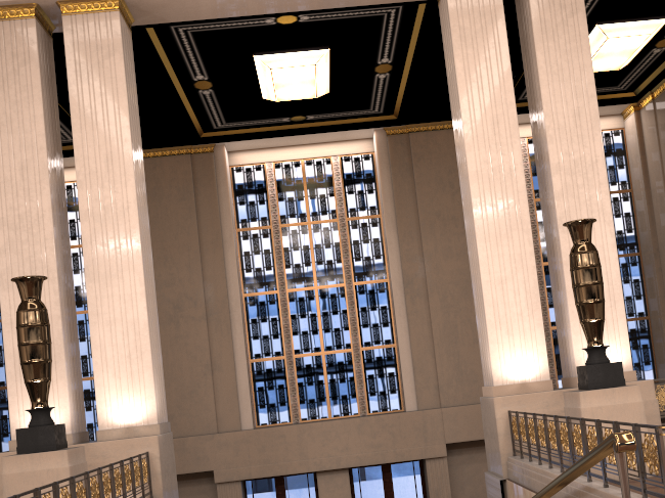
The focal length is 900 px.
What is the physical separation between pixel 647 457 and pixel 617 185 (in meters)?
13.6

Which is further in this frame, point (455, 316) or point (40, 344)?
point (455, 316)

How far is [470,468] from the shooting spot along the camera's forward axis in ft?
57.3

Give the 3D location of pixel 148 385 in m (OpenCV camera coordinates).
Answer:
(-2.19, 1.63, 10.77)

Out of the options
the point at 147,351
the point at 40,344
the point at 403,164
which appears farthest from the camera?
the point at 403,164

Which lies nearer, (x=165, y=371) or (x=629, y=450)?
(x=629, y=450)

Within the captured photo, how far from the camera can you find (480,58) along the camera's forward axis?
11431mm

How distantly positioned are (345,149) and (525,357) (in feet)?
29.1

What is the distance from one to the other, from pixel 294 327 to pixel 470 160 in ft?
25.9

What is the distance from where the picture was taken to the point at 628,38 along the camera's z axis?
47.6 ft

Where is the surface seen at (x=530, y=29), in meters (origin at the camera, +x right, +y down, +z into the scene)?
(2.52, -2.78, 11.62)

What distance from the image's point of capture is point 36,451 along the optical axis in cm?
920

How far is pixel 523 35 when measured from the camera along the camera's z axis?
12.0 meters

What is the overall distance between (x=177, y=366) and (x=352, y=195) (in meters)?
4.94

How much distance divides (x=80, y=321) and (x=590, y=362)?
11728 mm

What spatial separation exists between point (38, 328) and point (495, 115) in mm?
5961

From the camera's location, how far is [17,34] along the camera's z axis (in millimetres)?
11441

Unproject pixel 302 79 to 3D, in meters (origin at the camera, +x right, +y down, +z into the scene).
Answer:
(-0.48, -2.73, 14.89)

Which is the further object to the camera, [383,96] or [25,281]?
[383,96]

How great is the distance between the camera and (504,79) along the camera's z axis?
11387 mm

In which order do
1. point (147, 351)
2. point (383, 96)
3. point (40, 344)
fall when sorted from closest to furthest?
point (40, 344)
point (147, 351)
point (383, 96)

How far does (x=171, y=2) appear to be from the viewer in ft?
38.7

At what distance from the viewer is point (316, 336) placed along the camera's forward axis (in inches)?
717
